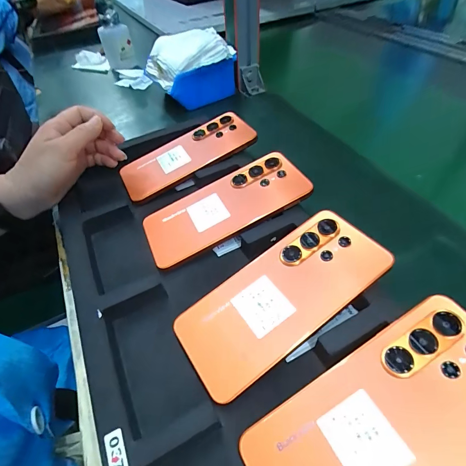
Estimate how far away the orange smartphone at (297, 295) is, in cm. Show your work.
Opposite edges: (194, 368), (361, 231)
Real size across the line of sight ≈ 16.8 cm
Size in the image = √((361 - 194)² + (368 - 231)²) = 216 px
Focal length ≈ 310 px
Depth = focal length × real size / size in the image = 310 × 16.8 / 216 = 24.1 cm
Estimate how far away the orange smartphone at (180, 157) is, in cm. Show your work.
Opposite edges: (125, 188), (247, 124)
Real size across the line of sight ≈ 17.2 cm
Size in the image = √((247 - 125)² + (188 - 124)²) = 138 px
Depth = focal length × real size / size in the image = 310 × 17.2 / 138 = 38.6 cm
